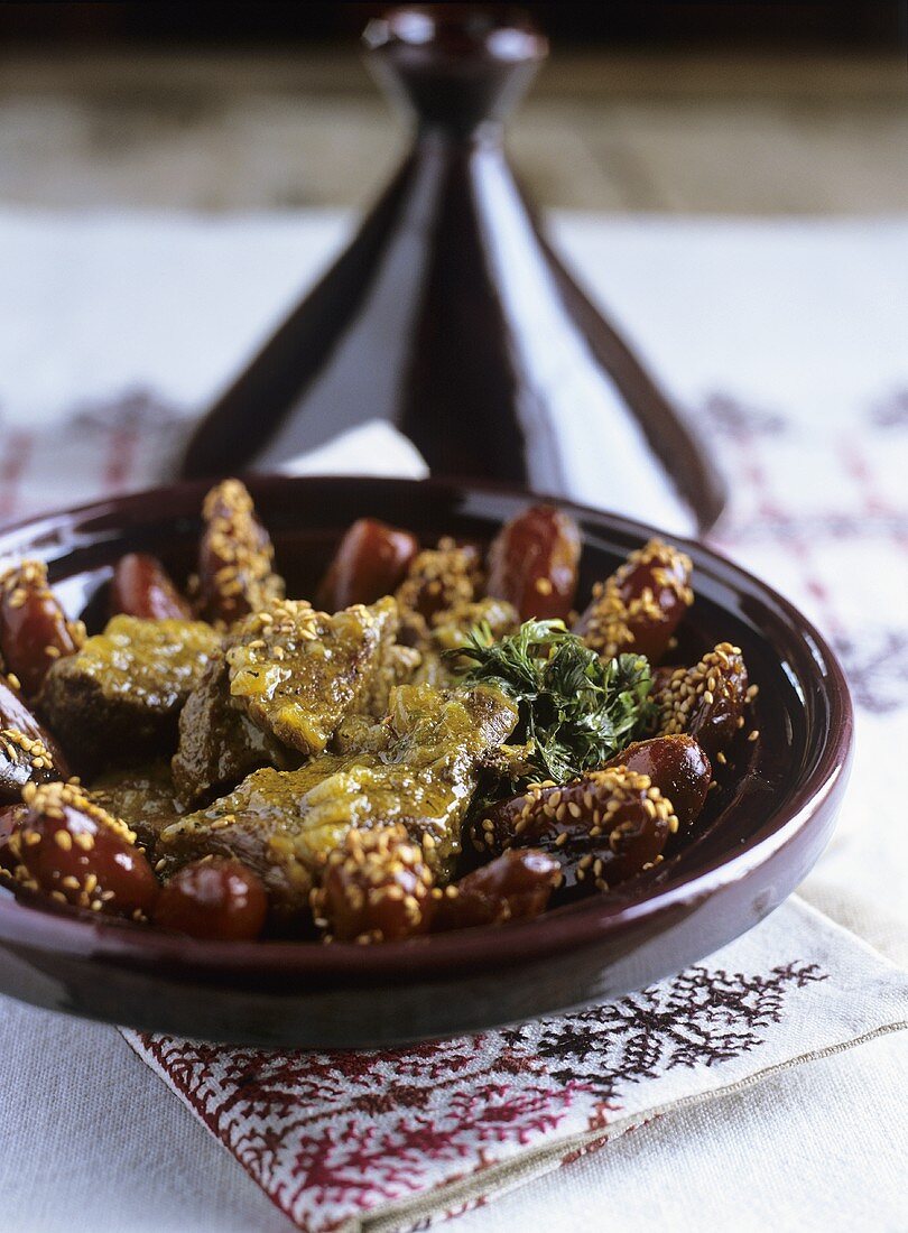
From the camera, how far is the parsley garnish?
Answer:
52.7cm
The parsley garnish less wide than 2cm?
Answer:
no
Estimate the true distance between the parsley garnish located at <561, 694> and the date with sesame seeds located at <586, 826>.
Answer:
6.1cm
